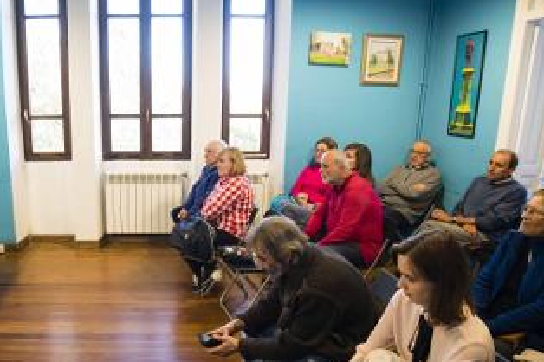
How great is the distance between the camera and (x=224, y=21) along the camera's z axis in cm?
515

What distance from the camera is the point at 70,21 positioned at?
443 centimetres

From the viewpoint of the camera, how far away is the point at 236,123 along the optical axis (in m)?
5.37

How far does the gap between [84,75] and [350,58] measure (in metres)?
2.85

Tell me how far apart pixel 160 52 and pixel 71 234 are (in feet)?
7.87

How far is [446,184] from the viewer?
5.06 metres

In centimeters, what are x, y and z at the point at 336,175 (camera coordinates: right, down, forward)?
(43, -3, 348)

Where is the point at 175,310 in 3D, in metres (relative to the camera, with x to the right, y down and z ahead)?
(-0.80, 1.07, 3.50)

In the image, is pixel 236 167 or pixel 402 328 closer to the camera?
pixel 402 328

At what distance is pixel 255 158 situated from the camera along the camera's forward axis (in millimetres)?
5429

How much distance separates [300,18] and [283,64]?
489mm

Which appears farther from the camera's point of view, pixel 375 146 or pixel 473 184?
pixel 375 146

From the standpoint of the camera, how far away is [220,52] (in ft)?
16.2

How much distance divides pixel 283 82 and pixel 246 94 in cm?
51

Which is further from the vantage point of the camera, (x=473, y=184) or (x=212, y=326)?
(x=473, y=184)

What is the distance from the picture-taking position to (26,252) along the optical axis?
4554mm

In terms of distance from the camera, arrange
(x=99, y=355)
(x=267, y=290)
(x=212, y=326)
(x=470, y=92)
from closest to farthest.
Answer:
(x=267, y=290), (x=99, y=355), (x=212, y=326), (x=470, y=92)

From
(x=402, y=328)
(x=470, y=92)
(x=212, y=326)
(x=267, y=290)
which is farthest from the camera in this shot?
(x=470, y=92)

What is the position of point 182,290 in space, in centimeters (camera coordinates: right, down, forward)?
(-83, 99, 391)

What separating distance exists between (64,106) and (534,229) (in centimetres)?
445

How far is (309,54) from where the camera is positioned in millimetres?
4998

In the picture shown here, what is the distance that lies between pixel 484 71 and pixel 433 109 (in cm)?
67

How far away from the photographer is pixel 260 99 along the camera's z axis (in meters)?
5.40
